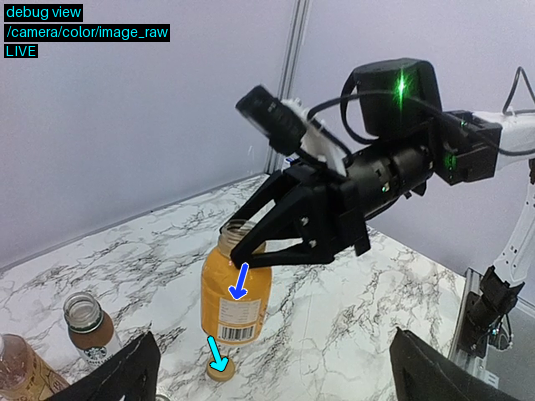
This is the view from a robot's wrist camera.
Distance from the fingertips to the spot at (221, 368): 0.311 m.
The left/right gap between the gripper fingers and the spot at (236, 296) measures 0.032 m to the left.
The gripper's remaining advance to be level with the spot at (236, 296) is 0.111 m.
